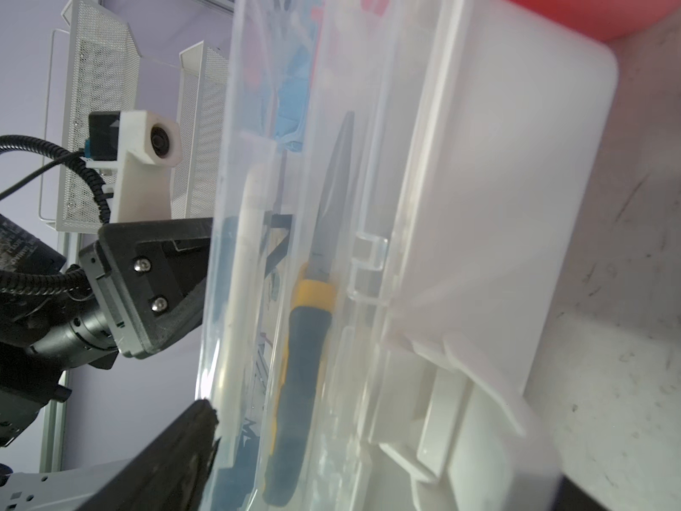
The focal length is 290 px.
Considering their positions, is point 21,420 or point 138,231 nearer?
point 138,231

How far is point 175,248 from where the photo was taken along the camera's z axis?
0.555ft

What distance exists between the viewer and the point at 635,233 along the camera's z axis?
4.74 inches

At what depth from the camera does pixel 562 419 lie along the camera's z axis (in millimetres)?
138

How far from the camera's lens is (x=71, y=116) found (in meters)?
0.45

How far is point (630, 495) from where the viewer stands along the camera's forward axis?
0.381 ft

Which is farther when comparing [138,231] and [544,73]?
[138,231]

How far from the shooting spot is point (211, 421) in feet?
0.31

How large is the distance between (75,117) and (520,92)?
25.29 inches

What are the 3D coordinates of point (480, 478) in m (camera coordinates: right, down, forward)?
(0.028, 0.042, 0.060)

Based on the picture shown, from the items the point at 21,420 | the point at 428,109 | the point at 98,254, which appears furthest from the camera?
the point at 21,420

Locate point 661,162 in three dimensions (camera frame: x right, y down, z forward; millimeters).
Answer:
(126, -34, 115)

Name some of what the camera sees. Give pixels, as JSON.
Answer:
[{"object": "latch", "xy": [473, 367]}]

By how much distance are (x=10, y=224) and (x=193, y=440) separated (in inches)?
8.22

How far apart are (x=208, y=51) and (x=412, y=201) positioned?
561mm

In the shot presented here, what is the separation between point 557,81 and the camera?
0.08 metres

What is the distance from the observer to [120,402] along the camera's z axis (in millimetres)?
612

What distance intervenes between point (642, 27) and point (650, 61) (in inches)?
0.61
